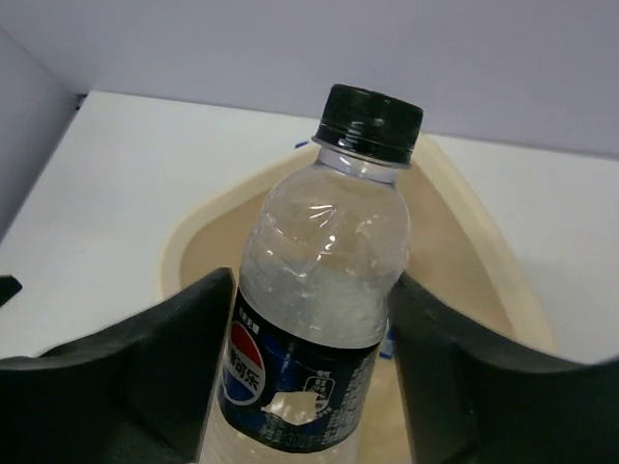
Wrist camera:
camera distance: the spot at [532, 234] less than the spot at [48, 39]? Write 1 for yes and 0 for no. 1
What's the range from the camera to the spot at [560, 133]? Use centimetres. Estimated at 48.3 centimetres.
Locate the dark-labelled bottle and estimate the distance from the camera (centimetres). [326, 272], 12.1 centimetres
